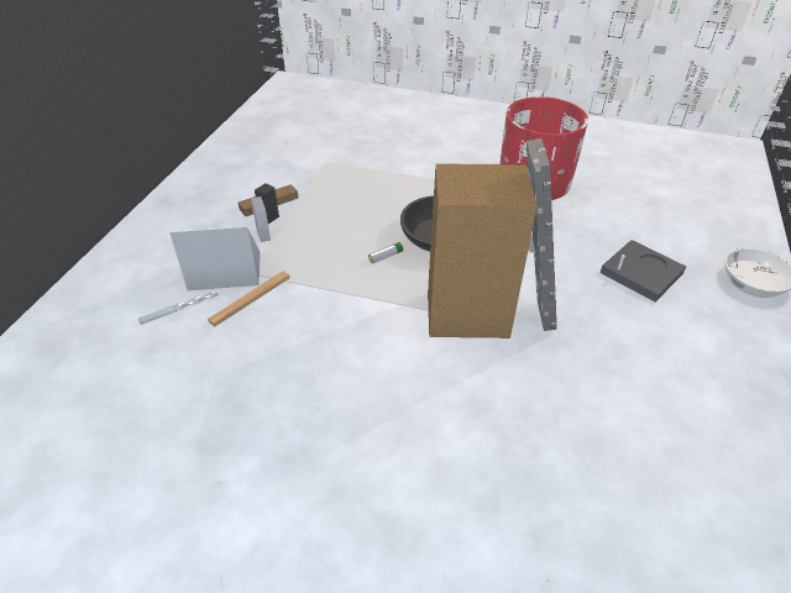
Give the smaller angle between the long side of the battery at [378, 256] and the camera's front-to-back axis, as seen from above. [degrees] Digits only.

56

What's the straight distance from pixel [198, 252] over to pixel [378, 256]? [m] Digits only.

0.238

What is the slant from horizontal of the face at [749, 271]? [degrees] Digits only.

0

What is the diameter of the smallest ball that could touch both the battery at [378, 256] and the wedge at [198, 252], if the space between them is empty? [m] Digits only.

0.151

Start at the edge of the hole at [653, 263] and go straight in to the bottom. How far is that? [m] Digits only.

0.004

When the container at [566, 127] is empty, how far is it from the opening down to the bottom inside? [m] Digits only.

0.114

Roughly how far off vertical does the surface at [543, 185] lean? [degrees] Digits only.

0

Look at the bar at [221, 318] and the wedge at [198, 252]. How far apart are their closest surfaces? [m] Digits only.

0.009

